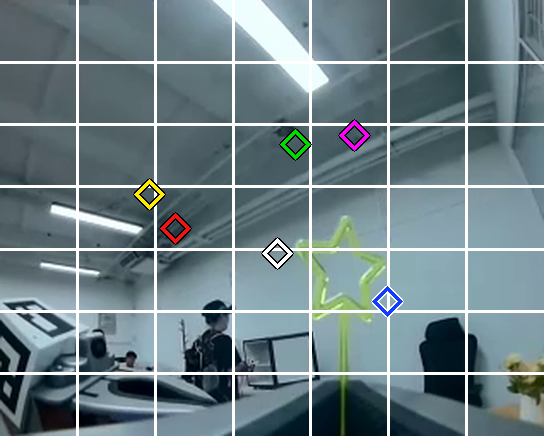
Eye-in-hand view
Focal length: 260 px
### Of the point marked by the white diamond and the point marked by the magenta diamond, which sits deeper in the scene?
The point marked by the white diamond.

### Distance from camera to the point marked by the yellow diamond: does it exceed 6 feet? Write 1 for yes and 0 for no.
1

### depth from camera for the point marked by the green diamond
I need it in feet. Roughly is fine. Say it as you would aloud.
Ten feet.

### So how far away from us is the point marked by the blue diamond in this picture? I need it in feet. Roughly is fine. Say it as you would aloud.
Seven feet.

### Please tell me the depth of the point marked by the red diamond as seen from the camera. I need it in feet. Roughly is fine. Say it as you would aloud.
Fourteen feet.

